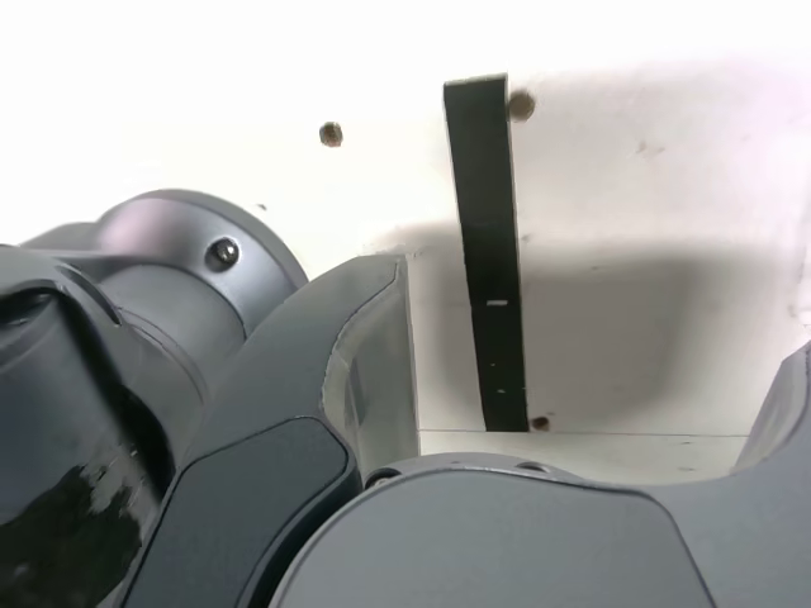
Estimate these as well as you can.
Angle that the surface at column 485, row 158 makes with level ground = 0 deg
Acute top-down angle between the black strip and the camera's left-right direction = 80 deg
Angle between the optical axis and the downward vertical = 32 deg
